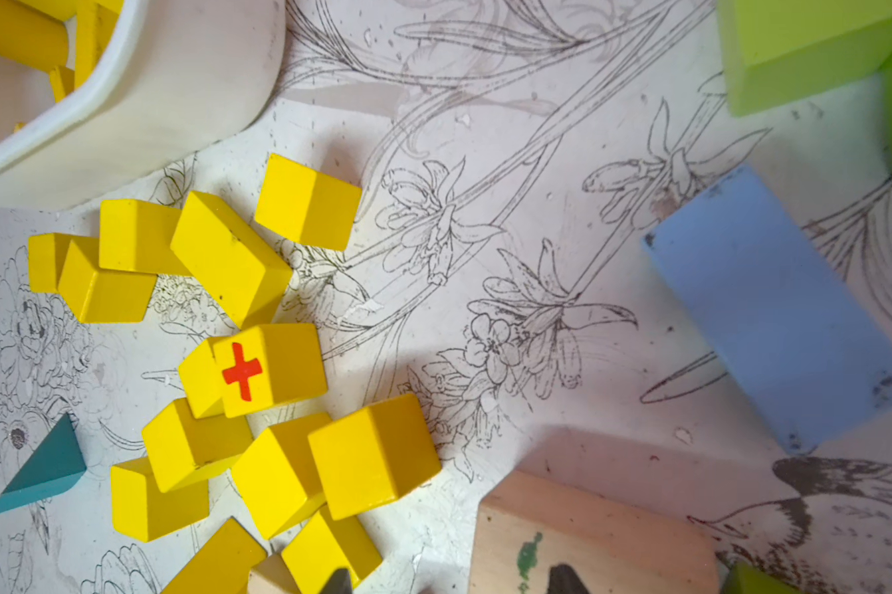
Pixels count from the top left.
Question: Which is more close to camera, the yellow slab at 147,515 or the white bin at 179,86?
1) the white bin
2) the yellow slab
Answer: 1

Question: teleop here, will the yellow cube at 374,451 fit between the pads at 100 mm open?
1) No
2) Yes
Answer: 2

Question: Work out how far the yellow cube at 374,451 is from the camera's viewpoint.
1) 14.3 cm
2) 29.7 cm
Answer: 1

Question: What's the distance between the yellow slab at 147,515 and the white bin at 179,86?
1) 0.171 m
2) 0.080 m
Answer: 1

